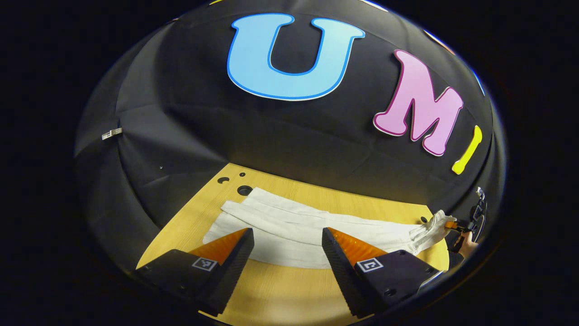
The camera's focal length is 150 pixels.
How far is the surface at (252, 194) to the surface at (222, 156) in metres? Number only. 0.227
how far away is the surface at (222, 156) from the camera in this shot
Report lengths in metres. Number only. 0.534
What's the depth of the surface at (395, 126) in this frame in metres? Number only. 0.298
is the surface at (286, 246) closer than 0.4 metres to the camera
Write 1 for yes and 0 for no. 1
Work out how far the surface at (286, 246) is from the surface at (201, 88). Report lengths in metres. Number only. 0.543
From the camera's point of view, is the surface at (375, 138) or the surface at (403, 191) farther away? surface at (403, 191)
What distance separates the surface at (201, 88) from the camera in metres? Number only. 0.309
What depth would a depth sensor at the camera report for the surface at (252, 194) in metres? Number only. 0.450
